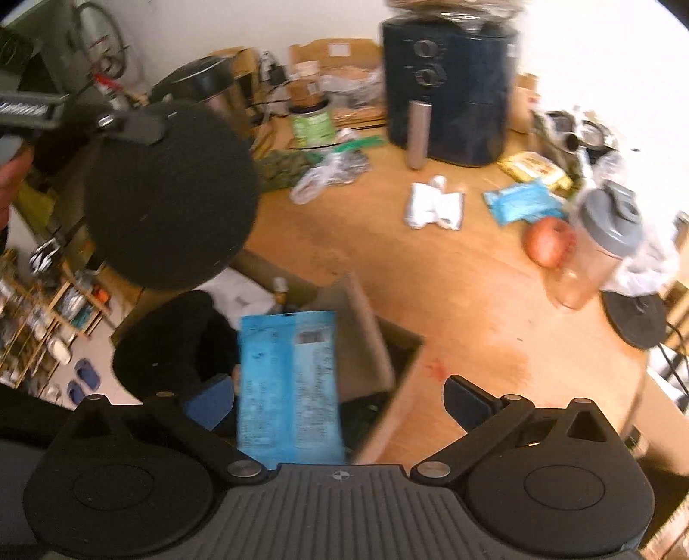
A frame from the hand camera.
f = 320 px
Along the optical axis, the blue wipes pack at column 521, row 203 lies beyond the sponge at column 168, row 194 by 29.3 centimeters.
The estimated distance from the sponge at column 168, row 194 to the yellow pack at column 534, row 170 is 58.2 centimeters.
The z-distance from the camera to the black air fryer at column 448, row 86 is 42.2 centimeters.
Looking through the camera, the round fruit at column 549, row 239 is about 38.1 centimeters away.
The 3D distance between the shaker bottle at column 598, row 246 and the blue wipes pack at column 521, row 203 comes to 21.3 centimeters.
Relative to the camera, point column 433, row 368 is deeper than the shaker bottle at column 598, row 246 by 11.2 centimeters.
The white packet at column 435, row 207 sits 45.2 centimeters from the camera.
